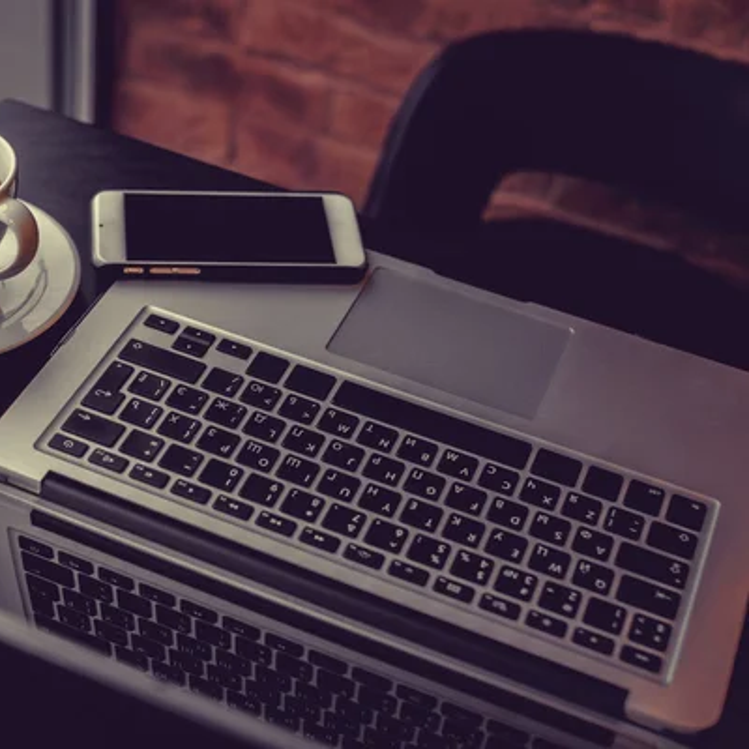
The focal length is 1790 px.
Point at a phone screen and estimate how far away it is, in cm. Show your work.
Position in the image: (227, 229)
Opposite edges: (126, 225), (330, 233)
Apparent span = √((330 − 126)² + (233 − 225)²) = 204 px
True span ≈ 10.0 cm
Distance from the camera = focal length × true span / apparent span = 1790 × 10.0 / 204 = 87.7 cm
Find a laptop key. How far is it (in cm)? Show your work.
Position in the image: (163, 360)
Opposite edges: (122, 349), (201, 373)
Apparent span = √((201 − 122)² + (373 − 349)²) = 83 px
True span ≈ 3.7 cm
Distance from the camera = focal length × true span / apparent span = 1790 × 3.7 / 83 = 79.8 cm
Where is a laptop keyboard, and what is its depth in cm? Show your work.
Position in the image: (394, 489)
Opposite edges: (90, 382), (686, 590)
Apparent span = √((686 − 90)² + (590 − 382)²) = 631 px
True span ≈ 27.1 cm
Distance from the camera = focal length × true span / apparent span = 1790 × 27.1 / 631 = 76.9 cm
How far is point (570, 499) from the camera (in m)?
0.77
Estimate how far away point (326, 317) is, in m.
0.84
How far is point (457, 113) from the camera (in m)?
1.02
